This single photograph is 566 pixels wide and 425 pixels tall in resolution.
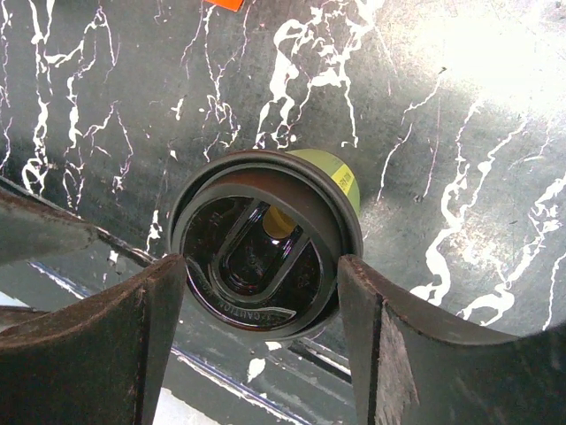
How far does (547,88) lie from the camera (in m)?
0.215

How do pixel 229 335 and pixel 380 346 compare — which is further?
pixel 229 335

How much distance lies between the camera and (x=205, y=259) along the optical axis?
6.42 inches

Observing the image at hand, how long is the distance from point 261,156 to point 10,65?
0.980 ft

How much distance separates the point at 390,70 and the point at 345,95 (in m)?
0.031

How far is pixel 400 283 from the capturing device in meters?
0.273

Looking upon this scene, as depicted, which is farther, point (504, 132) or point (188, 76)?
point (188, 76)

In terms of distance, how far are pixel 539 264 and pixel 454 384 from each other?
0.760ft

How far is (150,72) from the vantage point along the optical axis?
285 millimetres

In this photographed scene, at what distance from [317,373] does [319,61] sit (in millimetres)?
244

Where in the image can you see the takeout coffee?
(332, 175)

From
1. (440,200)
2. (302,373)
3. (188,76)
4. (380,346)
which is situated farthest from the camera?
(302,373)

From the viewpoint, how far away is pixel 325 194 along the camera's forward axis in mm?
155

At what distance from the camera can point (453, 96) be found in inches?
9.05

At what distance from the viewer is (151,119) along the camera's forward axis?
0.296 m

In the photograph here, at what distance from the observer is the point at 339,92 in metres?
0.249

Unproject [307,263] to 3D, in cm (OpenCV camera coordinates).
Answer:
(1.0, 2.0, 15.2)

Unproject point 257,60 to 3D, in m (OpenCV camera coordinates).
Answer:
(-0.017, -0.102, 0.259)
